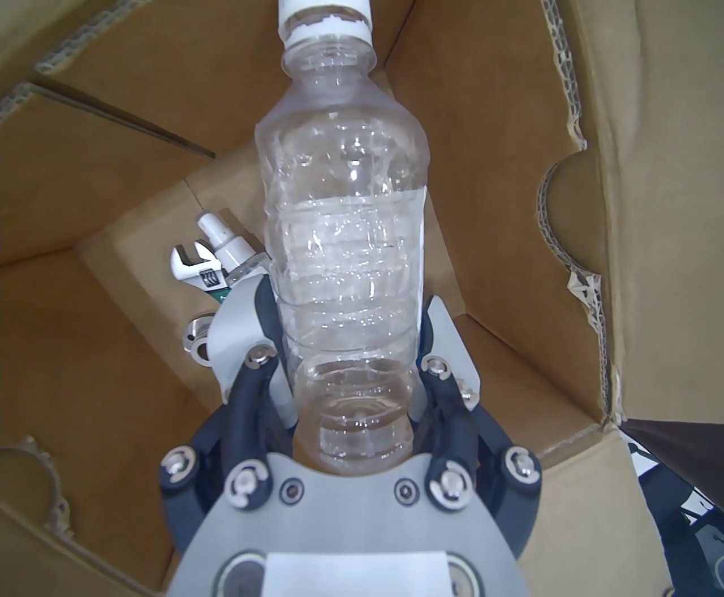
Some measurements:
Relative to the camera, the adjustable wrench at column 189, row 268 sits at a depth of 21.9 cm.
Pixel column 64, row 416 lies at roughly 15.5 cm from the camera.
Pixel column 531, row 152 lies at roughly 12.0 cm from the camera.
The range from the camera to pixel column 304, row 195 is 8.7 cm.
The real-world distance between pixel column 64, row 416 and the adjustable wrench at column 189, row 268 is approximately 12.7 cm.
